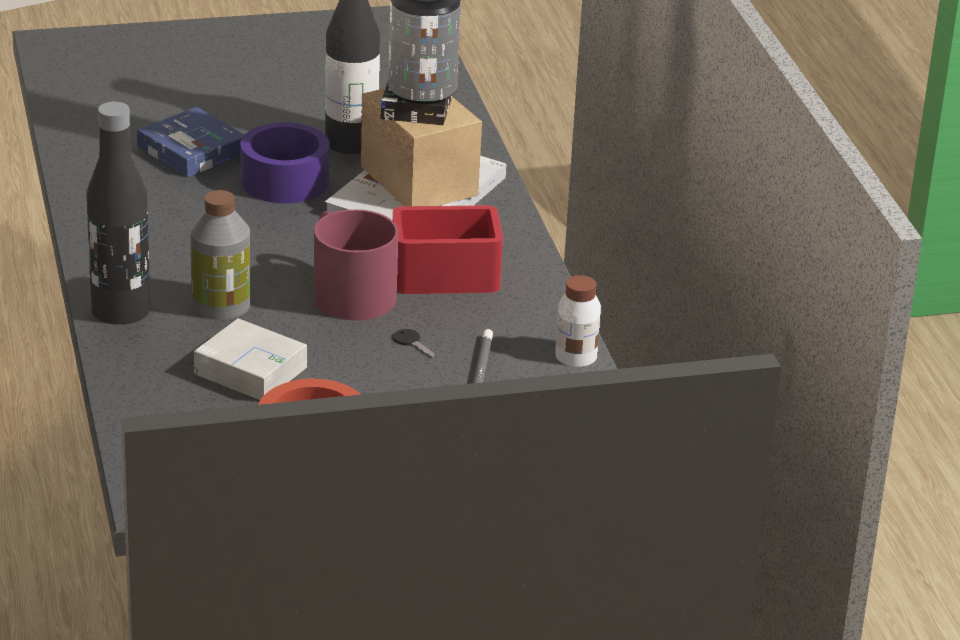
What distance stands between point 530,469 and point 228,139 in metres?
0.90

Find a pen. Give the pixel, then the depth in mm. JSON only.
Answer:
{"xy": [483, 356], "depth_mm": 2666}

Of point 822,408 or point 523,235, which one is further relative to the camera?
point 523,235

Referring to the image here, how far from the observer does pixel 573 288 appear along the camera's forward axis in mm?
2639

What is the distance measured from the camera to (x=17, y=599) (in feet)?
12.14

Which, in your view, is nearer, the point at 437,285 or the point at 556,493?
the point at 556,493

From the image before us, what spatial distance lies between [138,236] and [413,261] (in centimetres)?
28.9

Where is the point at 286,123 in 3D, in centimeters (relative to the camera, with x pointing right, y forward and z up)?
(-21.6, 297.8, 21.9)

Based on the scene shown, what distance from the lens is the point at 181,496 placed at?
2.15 m

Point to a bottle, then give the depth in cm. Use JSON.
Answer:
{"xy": [220, 259], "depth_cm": 268.3}

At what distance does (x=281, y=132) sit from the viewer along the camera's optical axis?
297.5cm

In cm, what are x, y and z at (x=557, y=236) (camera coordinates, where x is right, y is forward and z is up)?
(13.3, 459.1, 14.3)

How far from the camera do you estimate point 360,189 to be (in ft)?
9.59

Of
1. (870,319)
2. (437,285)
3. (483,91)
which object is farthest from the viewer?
(483,91)

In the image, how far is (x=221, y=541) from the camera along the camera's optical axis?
218.2cm

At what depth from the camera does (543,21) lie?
529.0cm

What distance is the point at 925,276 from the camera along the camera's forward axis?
172.22 inches

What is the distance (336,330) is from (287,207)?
0.827 ft

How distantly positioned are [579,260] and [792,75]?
0.89 metres
